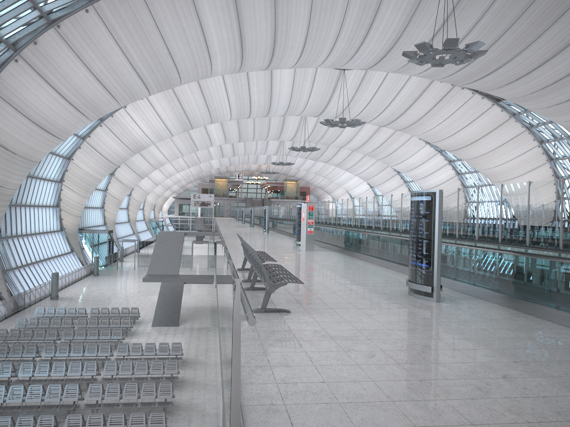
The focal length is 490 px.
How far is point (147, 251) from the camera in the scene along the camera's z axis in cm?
5217

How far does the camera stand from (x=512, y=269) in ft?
26.2

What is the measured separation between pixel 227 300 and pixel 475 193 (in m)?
10.2

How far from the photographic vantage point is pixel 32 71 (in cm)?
2515

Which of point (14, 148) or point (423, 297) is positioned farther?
point (14, 148)

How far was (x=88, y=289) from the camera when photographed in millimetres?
38780

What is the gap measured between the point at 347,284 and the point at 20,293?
27.2 meters

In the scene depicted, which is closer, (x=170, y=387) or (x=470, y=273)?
(x=470, y=273)

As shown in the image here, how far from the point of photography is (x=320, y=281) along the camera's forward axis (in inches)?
413

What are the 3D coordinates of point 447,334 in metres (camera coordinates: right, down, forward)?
(1.96, 1.47, 5.97)

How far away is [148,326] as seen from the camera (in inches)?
1062

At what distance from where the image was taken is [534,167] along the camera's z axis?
5055 centimetres

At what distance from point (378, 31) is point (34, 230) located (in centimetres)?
2970

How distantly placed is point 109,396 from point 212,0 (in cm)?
1952

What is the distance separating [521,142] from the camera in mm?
48946

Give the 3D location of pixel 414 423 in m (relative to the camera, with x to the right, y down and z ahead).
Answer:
(0.89, 1.44, 3.39)

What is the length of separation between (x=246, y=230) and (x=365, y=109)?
64.2ft

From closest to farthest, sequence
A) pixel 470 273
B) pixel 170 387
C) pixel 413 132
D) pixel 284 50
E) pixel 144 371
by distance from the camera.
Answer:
pixel 470 273, pixel 170 387, pixel 144 371, pixel 284 50, pixel 413 132

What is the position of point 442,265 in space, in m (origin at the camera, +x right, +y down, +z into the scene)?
(3.32, 1.10, 10.40)

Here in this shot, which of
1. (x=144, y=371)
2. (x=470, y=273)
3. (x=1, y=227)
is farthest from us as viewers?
(x=1, y=227)

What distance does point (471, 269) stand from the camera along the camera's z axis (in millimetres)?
9260

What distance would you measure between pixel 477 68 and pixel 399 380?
109 ft

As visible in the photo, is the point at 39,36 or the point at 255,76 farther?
the point at 255,76
